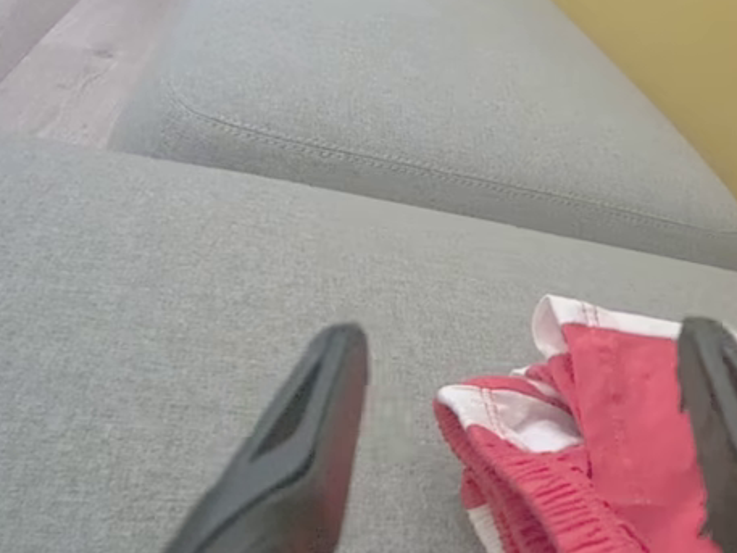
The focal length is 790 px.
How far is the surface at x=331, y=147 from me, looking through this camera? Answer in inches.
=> about 23.4 in
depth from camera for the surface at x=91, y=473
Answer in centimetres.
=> about 23.8 cm
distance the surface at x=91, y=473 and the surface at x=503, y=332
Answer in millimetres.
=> about 173 mm
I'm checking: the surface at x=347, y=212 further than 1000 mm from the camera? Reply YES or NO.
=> NO
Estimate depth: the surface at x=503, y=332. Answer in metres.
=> about 0.341 m
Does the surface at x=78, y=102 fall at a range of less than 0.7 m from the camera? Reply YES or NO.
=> NO
